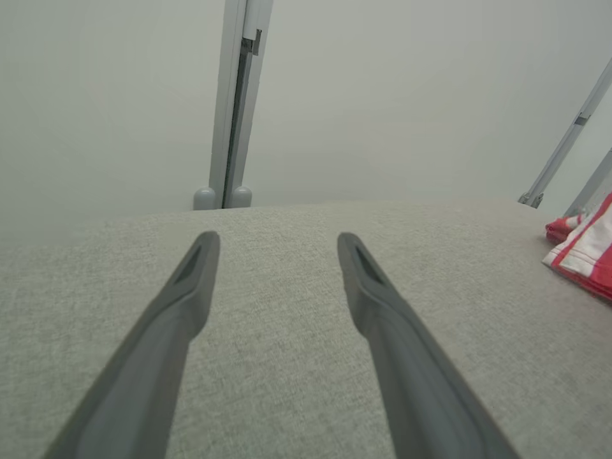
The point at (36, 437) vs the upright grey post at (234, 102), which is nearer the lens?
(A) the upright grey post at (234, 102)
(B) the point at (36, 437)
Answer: (B) the point at (36, 437)
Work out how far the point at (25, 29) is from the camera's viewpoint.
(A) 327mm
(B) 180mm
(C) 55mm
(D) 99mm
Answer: (A) 327mm
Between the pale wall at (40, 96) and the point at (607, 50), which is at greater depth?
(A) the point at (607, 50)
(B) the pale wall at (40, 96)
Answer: (A) the point at (607, 50)
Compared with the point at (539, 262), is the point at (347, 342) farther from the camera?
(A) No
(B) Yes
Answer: (A) No
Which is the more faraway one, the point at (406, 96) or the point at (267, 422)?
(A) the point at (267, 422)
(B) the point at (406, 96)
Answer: (B) the point at (406, 96)
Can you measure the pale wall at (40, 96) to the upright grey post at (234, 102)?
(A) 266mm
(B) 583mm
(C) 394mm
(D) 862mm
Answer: (A) 266mm
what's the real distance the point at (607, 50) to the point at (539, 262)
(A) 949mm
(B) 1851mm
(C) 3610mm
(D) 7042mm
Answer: (A) 949mm
